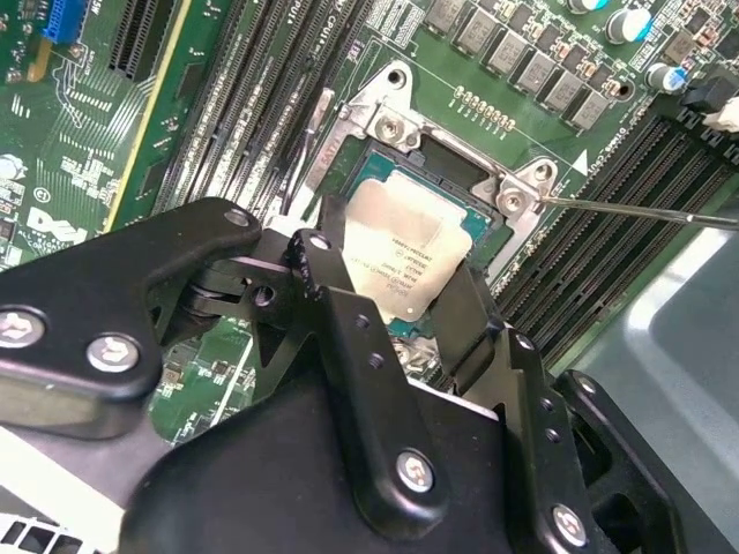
From the camera's point of view, is the point at x=253, y=292 more than 7.9 centimeters away? Yes
From the camera's point of view, is the cpu seen at x=404, y=245 more than 30 centimeters away? No
From the camera's point of view, is the open socket seen at x=387, y=128 more than 30 centimeters away? No
From the camera's point of view, is the point at x=374, y=454 more than 10 centimeters away? No
From the camera's point of view, is the point at x=732, y=306 more than 9.2 centimeters away? Yes
From the camera's point of view, is the point at x=679, y=107 more than 7.6 centimeters away? Yes
What is the Euclidean distance between the open socket seen at x=387, y=128 and the point at x=679, y=107 in cm? A rough figure will do. Reply in plain English. The vector from the open socket seen at x=387, y=128 to the point at x=679, y=107 has a length of 8 centimeters.
Distance of the point at x=506, y=509 from camera < 5 centimeters? No
